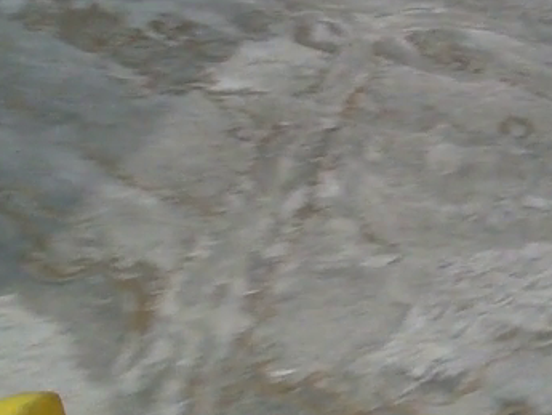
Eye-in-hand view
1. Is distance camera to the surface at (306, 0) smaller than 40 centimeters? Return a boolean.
True
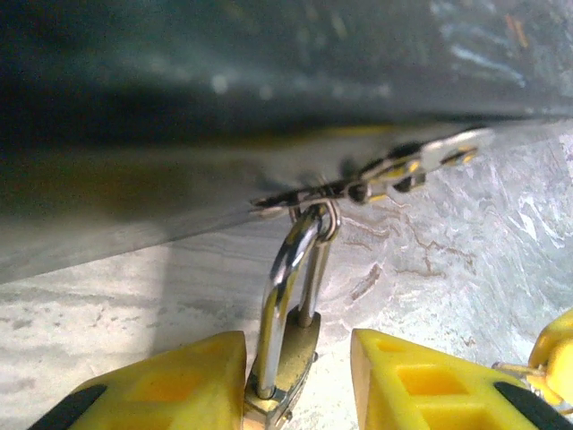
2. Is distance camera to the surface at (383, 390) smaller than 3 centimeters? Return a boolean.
False
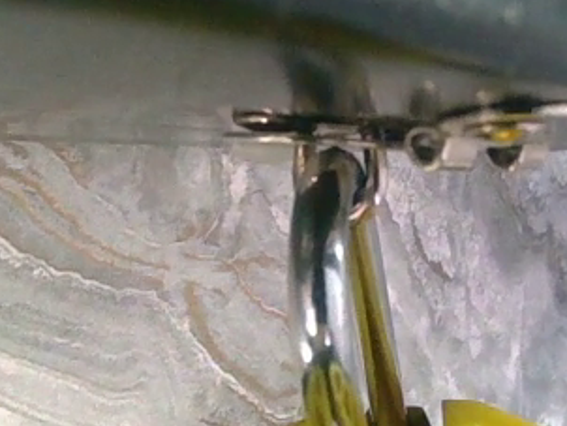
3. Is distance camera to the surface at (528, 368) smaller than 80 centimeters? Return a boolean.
True
